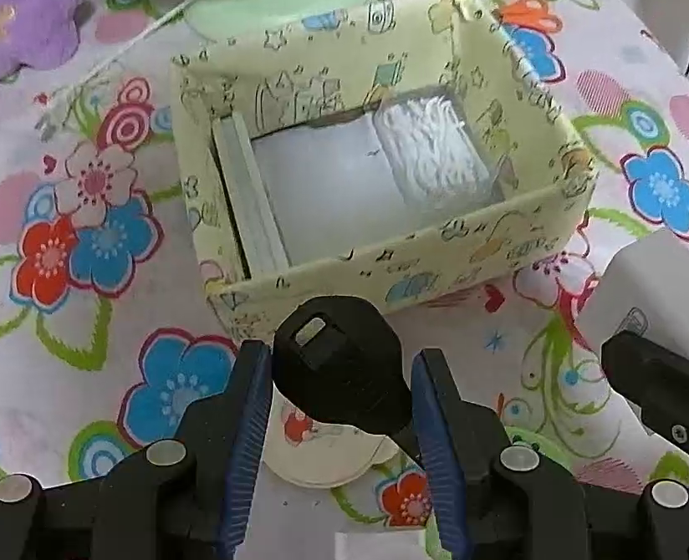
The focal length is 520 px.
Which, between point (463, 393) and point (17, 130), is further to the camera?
point (17, 130)

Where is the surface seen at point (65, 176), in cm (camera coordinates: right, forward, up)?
(-21.2, 34.3, 7.4)

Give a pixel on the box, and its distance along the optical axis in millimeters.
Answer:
(400, 266), 227 millimeters

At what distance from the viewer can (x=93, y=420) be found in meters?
0.277

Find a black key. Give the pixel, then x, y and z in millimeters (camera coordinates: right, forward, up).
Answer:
(339,368), at (-1, 122, -21)

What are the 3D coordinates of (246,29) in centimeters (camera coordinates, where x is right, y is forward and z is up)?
(-8.2, 38.3, 20.6)

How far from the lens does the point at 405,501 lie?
0.264m

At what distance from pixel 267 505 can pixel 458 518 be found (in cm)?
21.5

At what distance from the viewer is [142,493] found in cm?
7.0

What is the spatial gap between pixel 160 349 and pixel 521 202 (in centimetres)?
21.8

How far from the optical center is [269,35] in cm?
26.5

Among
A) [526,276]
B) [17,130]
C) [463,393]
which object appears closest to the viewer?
[463,393]

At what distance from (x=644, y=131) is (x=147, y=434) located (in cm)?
42.7

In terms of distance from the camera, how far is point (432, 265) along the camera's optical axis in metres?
0.239

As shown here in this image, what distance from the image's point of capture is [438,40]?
303 millimetres

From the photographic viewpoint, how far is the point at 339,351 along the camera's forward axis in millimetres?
123

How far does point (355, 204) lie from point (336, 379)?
214 mm

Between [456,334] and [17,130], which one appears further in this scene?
[17,130]

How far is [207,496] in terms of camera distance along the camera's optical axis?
7.4 cm
